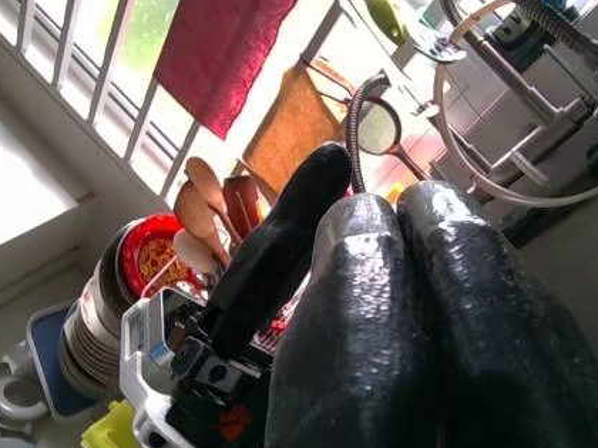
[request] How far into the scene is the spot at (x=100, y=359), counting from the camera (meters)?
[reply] 1.037
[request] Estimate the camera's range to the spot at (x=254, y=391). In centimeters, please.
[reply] 17.0
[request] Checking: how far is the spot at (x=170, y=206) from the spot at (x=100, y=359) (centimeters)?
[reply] 30.4
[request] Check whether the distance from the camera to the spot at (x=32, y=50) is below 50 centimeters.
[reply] no
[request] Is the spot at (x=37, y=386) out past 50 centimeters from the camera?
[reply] yes
